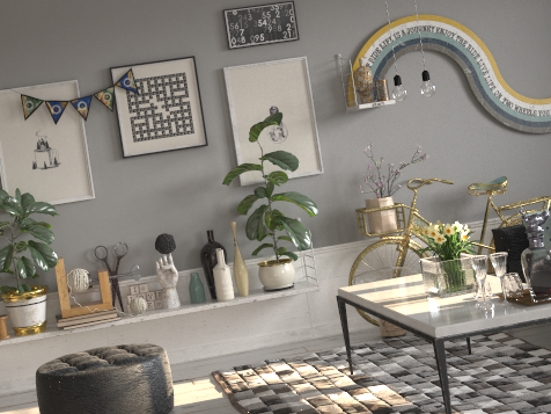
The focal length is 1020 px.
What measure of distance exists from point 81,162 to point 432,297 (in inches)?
105

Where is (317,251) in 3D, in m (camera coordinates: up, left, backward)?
(-0.30, -0.28, -7.02)

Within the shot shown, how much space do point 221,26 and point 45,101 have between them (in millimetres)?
1286

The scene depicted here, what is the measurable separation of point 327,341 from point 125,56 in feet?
7.58

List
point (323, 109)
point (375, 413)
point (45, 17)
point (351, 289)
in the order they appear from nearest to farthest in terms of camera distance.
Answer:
point (375, 413) → point (351, 289) → point (45, 17) → point (323, 109)

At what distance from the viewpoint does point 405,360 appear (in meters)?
5.99

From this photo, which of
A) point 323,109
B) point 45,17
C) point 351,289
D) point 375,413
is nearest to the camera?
point 375,413

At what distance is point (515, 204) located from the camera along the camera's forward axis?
7.20m

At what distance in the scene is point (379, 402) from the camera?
16.9ft

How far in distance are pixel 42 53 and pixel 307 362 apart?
2.60 meters

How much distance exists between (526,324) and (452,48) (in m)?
3.16

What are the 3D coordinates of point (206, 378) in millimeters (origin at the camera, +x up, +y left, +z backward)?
(-1037, 422, -6276)

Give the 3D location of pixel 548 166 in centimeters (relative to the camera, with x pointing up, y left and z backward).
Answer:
(29, -191, -740)

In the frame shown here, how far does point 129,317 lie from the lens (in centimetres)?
652

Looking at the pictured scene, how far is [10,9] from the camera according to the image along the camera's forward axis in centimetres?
653

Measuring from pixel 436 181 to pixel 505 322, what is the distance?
9.41ft

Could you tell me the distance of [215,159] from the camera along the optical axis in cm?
687

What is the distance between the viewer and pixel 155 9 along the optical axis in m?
6.74

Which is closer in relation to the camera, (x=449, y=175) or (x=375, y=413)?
(x=375, y=413)

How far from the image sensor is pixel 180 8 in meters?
6.78

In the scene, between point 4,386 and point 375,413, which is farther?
point 4,386

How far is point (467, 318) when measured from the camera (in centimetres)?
447

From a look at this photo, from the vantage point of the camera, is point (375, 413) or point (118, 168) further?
point (118, 168)
